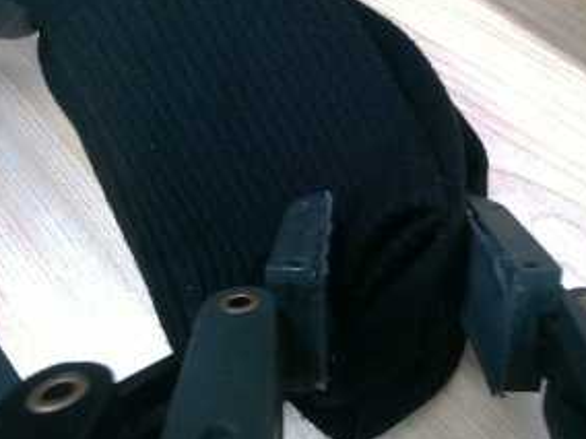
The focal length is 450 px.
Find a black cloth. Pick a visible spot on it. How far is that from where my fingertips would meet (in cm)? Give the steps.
Where the fingertips would meet: pixel (391, 236), depth ≈ 11.2 cm
Black cloth: pixel (248, 95), depth ≈ 9.9 cm
Forward = object depth - fingertip depth = 9.9 - 11.2 = -1.3 cm
Right of the fingertips ≈ -3.3 cm
Down from the fingertips ≈ -3.2 cm
Straight-line distance = √(forward² + right² + down²) = √((-1.3)² + (-3.3)² + (-3.2)²) = 4.8 cm
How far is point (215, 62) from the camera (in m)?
0.100
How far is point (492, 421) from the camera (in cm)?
10.6
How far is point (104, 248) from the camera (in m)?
0.136
